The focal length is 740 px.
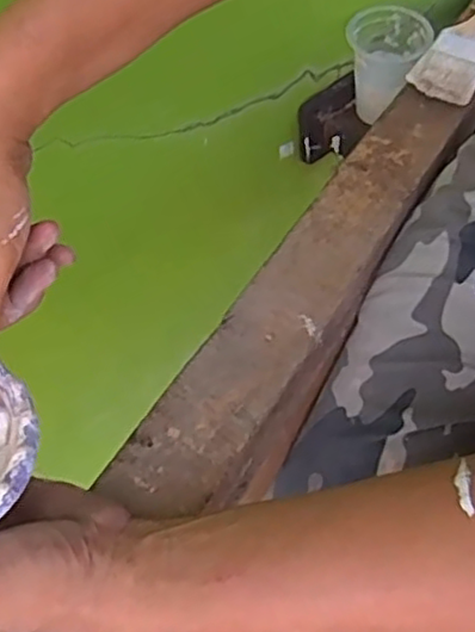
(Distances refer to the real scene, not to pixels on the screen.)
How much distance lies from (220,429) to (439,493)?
13.4 centimetres

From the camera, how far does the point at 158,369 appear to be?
0.86 m

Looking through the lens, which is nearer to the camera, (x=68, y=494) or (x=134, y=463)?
(x=68, y=494)

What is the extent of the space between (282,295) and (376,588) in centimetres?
20.1

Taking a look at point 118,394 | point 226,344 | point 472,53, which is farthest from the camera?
point 118,394

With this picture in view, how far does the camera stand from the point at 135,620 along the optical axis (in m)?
0.32

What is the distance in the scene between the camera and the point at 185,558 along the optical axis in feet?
1.08

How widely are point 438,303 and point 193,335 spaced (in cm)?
43.5

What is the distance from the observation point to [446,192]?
500 millimetres

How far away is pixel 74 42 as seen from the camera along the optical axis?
12.65 inches

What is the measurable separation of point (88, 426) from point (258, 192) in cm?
32.0

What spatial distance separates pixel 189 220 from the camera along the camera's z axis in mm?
684

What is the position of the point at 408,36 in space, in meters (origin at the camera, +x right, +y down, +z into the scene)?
(0.151, -0.246, 0.623)

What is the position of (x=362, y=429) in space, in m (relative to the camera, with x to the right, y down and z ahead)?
(0.076, 0.069, 0.457)

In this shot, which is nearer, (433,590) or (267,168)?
(433,590)

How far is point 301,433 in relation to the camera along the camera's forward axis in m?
0.48

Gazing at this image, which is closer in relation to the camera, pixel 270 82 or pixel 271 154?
pixel 270 82

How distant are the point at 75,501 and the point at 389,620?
0.500 ft

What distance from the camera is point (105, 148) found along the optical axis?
0.55m

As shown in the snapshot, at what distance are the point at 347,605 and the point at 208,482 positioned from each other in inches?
4.37

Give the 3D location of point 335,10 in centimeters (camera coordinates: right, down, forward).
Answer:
(8.4, -26.1, 60.3)

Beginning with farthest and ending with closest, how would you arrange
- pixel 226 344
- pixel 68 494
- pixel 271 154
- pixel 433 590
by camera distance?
pixel 271 154 → pixel 226 344 → pixel 68 494 → pixel 433 590

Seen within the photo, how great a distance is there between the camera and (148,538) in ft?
1.11
